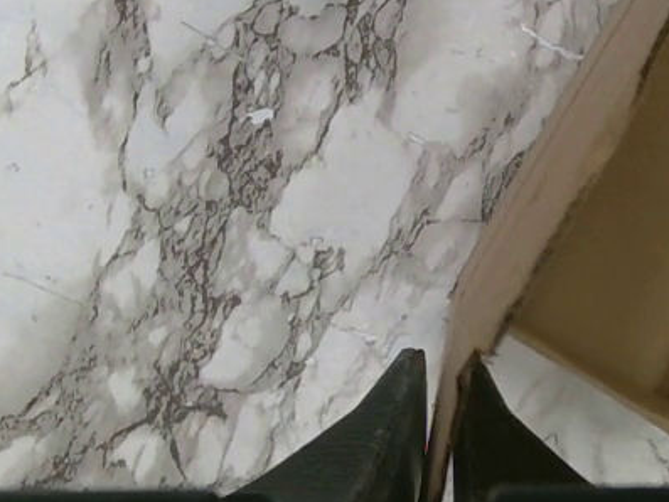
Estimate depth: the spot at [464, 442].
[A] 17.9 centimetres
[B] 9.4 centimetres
B
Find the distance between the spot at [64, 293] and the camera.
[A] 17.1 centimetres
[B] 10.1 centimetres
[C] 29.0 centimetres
C
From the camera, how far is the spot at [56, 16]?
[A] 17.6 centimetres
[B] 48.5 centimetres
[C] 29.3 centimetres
C
